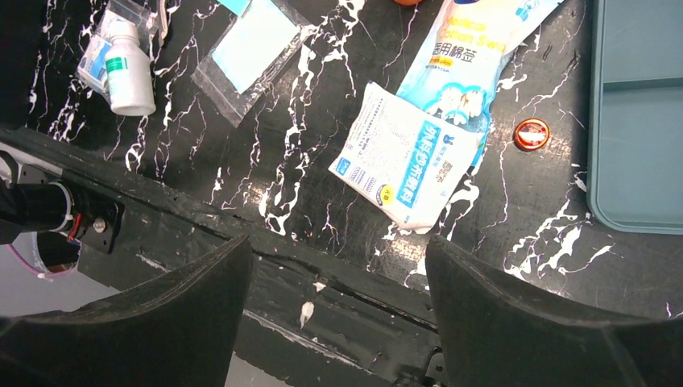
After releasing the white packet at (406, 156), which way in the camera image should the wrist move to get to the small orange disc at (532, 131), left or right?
Right.
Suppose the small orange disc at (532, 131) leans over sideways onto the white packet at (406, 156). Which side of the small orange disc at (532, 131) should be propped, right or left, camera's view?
Left.
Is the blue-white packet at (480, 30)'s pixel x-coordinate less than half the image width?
No.
